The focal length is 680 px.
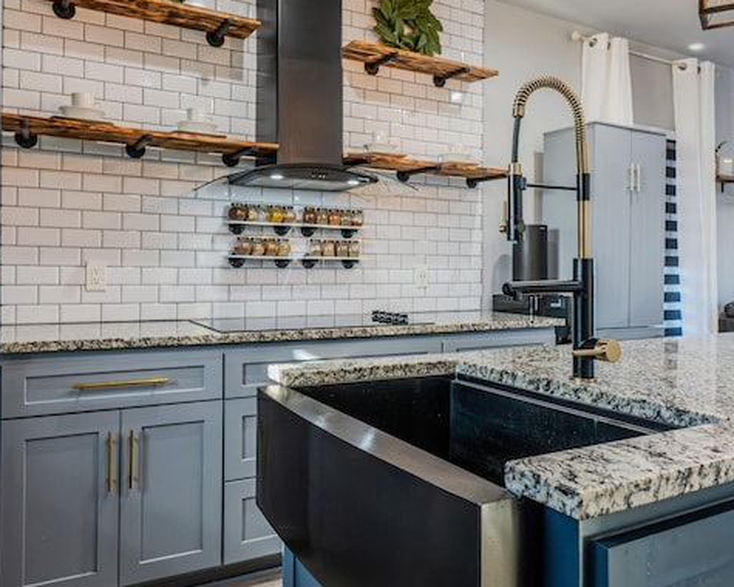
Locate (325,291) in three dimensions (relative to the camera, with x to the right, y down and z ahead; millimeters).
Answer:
(-206, -14, 3392)

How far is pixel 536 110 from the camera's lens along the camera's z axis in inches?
161

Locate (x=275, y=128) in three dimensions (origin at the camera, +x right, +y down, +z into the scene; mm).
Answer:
(-402, -730, 2988)

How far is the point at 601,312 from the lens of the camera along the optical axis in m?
3.83

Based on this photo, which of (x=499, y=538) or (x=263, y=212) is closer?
(x=499, y=538)

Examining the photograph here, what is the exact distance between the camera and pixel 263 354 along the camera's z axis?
8.34 feet

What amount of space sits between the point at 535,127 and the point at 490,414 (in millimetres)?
3095

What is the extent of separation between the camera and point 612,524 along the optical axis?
2.16 feet

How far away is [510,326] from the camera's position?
3.06m

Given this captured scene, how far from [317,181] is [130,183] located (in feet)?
2.62

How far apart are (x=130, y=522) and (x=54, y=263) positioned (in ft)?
3.65

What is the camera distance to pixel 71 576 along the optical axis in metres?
2.29

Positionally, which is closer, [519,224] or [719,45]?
[519,224]

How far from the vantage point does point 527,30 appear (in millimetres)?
4018

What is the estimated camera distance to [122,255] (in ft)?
9.64

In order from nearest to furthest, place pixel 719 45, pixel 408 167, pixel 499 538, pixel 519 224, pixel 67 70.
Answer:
1. pixel 499 538
2. pixel 519 224
3. pixel 67 70
4. pixel 408 167
5. pixel 719 45

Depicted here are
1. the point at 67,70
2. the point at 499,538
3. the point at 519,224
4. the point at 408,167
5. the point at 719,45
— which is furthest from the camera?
the point at 719,45

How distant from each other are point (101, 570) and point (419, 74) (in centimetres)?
274

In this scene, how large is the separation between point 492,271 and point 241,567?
2.12 meters

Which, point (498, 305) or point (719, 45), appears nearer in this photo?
point (498, 305)

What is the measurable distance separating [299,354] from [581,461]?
1966mm

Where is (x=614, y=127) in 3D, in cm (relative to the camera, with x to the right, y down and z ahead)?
(146, -98, 389)

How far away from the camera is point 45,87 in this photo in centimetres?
278
